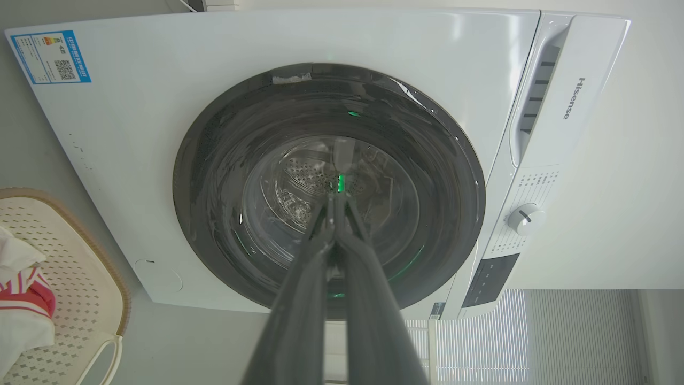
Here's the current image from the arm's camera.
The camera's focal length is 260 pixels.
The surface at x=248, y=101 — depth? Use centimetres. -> 33.4
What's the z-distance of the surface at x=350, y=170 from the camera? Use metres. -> 0.448
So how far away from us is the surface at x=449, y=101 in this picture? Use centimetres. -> 34.1
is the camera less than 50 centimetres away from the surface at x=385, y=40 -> Yes.
